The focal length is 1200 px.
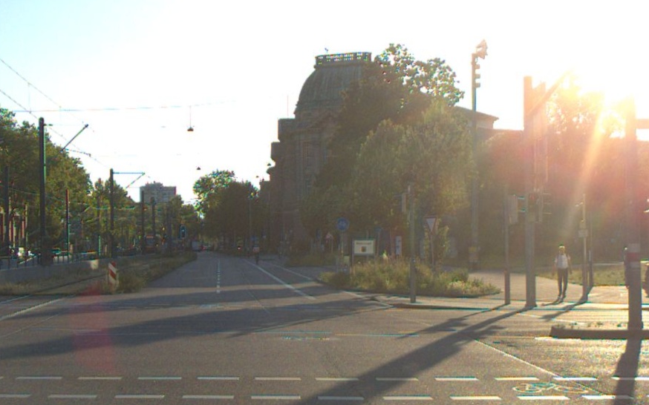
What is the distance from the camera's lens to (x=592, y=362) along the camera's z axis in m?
16.2

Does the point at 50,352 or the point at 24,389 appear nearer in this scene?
the point at 24,389

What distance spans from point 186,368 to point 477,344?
5.59 metres

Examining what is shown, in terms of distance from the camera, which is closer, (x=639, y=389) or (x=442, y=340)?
(x=639, y=389)

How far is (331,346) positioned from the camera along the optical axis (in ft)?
61.7

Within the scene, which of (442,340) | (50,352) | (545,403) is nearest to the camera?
(545,403)

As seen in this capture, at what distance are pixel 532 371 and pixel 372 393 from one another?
9.91ft

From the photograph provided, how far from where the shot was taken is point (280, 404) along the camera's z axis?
11.9 meters

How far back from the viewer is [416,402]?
12036 mm

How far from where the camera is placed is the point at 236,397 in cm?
1224

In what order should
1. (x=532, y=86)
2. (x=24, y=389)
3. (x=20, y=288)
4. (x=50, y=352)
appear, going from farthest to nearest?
1. (x=20, y=288)
2. (x=532, y=86)
3. (x=50, y=352)
4. (x=24, y=389)

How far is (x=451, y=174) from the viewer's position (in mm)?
50300

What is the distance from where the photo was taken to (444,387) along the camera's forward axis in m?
13.5

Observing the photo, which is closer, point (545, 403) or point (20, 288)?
point (545, 403)

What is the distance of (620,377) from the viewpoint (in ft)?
47.5

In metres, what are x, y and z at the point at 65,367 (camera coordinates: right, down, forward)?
(-3.35, 2.04, 15.33)

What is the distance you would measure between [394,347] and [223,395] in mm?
6581

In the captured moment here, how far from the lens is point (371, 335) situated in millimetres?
20973

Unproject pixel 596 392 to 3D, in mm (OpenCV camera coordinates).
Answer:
(2898, 1930, 12889)

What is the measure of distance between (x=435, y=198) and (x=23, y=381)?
126ft

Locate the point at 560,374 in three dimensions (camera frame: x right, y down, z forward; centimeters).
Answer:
(286, 200, 1467)

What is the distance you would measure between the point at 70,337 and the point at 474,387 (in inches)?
365

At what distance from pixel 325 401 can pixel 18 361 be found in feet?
18.8
